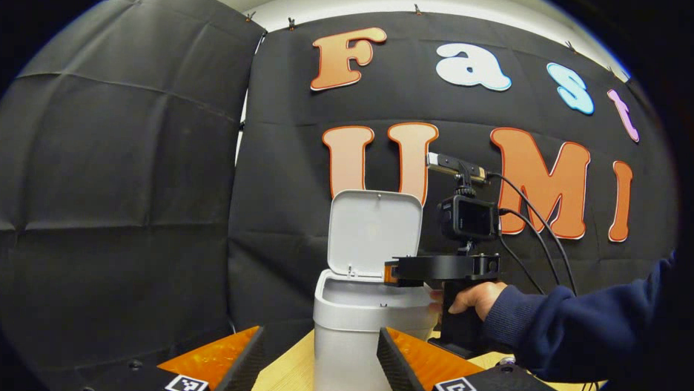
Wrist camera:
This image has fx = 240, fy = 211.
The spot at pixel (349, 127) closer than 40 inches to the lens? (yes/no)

yes

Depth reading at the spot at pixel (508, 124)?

approx. 21.9 inches

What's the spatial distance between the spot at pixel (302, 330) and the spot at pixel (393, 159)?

approx. 30.2 inches

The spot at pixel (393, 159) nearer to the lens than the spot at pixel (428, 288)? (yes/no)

no

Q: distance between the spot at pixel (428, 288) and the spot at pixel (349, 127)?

approx. 22.4 inches

